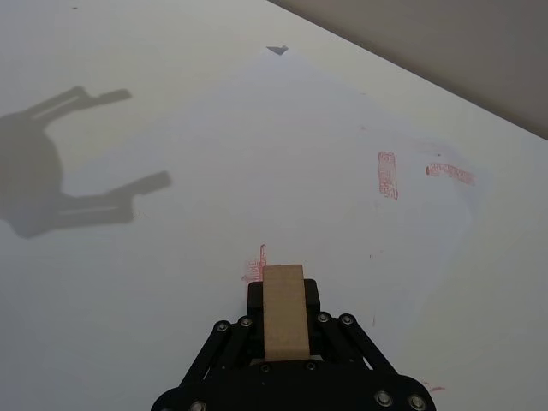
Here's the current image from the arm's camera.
Input: Determine whether the spot at pixel column 432, row 204 is located at a distance greater than 0.4 m from the camera. (yes/no)
Output: No
Input: From where this photo was taken, how far away is the stamp seen at column 284, row 311? Measure in m.
Output: 0.144 m
Input: In this picture, how far from the camera is the spot at pixel column 31, row 26? Measure in m.
Output: 0.276 m
Input: How much greater is the camera distance to the spot at pixel column 90, row 13 than to the spot at pixel column 419, row 148? Measure in m.
Output: 0.044 m
Input: Work out how far the stamp seen at column 284, row 311 is from the spot at pixel column 419, row 148. Measure in m.
Output: 0.171 m
Input: How far does the spot at pixel column 290, row 334 lie from the point of view of this shot? Measure in m.
Output: 0.139 m
Input: Could you estimate how far the spot at pixel column 35, row 94 is from the camera? Measure in m.
Output: 0.239 m
